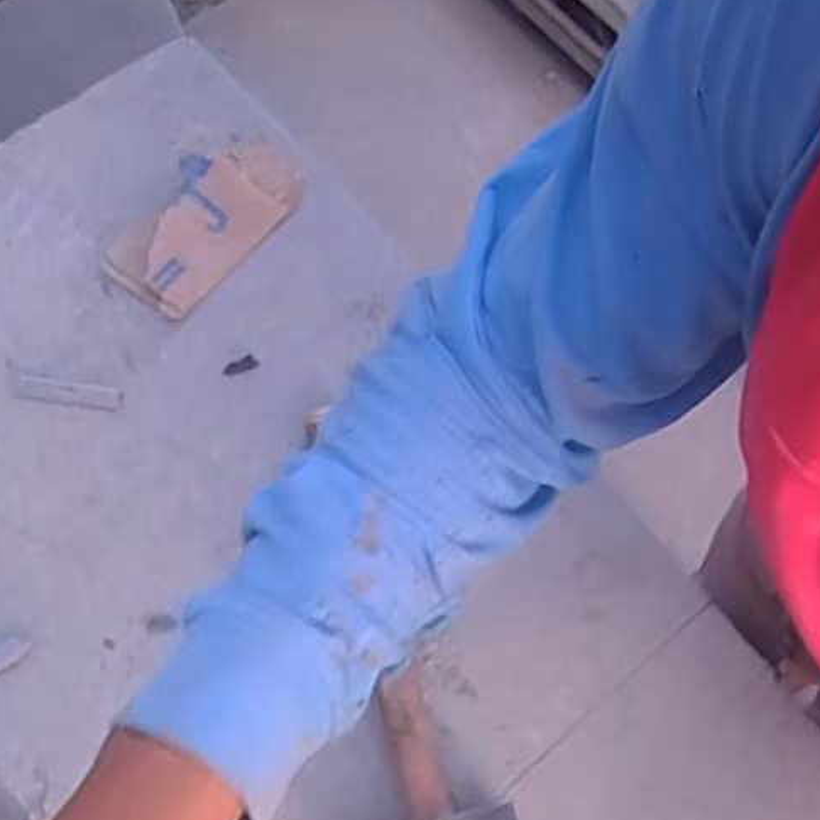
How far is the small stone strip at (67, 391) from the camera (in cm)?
71.7
